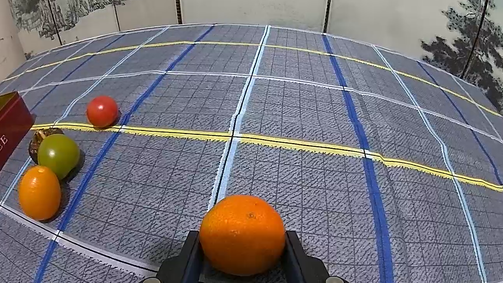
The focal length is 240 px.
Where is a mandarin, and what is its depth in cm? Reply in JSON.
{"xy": [241, 231], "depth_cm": 9.9}
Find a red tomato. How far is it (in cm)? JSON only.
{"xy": [101, 112], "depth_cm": 18.0}
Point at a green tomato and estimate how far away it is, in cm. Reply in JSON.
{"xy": [58, 152], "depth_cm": 14.1}
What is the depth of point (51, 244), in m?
0.12
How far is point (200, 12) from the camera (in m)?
0.66
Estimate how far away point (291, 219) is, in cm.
13.6
